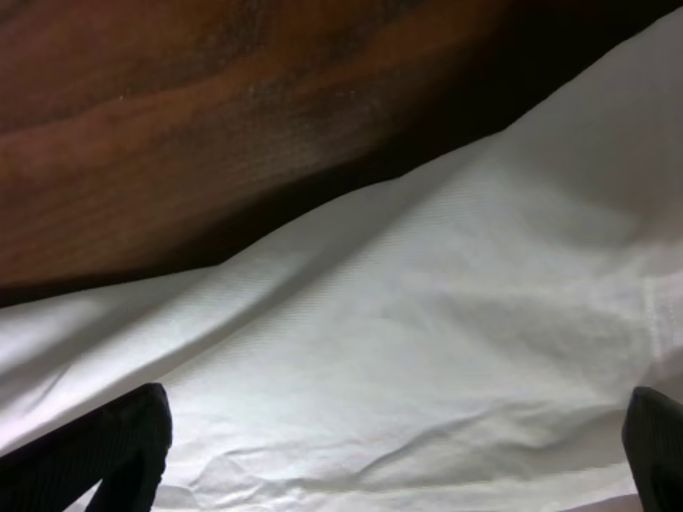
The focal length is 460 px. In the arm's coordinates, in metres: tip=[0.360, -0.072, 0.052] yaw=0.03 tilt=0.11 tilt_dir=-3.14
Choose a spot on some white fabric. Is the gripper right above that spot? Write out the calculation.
White fabric: at (401, 360)
Going straight down, the gripper lands at: (414, 305)
Error right in the image: about -0.004 m
Error up in the image: about -0.022 m
Image right, in the arm's axes = (cos(yaw), sin(yaw)) = (cos(0.03), sin(0.03)) = (1.000, 0.030)
Image up, in the arm's axes = (-sin(yaw), cos(yaw)) = (-0.030, 1.000)
Move = error right * image right + error up * image up = -0.004 * (1.000, 0.030) + (-0.022) * (-0.030, 1.000) = (-0.003, -0.022) m
Goal = tip + move = (0.360, -0.072) + (-0.003, -0.022) = (0.357, -0.094) m
Length of the move = sqrt((-0.003)^2 + (-0.022)^2) = 0.022 m
Lined up (within 0.02 m)? 0.022 >= 0.02, so no
